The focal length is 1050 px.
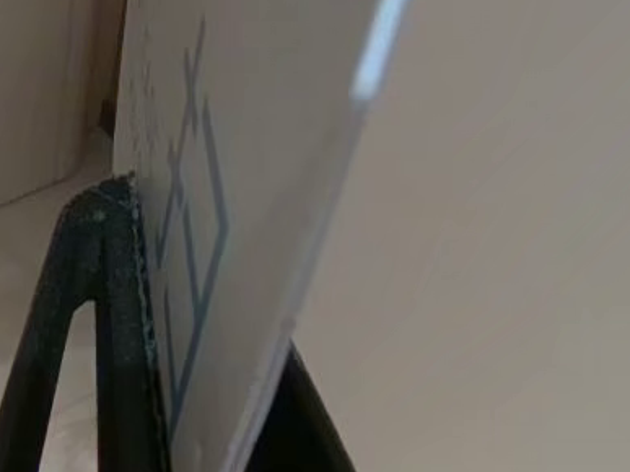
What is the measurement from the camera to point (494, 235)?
0.594 meters

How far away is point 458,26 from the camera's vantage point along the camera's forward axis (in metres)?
0.540

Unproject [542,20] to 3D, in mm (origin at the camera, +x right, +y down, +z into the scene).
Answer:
(96, -96, 513)

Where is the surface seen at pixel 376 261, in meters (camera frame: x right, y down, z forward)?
(0.032, 0.015, 0.654)

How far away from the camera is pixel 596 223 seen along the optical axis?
555 mm

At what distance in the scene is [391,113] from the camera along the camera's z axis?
0.591 metres

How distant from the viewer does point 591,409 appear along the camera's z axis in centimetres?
62.0

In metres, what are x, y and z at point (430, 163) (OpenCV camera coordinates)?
(0.056, -0.038, 0.592)

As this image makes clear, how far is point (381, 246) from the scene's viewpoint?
25.41 inches

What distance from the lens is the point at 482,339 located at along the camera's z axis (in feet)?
2.096

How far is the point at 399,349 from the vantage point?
0.682 meters

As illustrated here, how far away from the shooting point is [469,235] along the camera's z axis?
60.4 centimetres
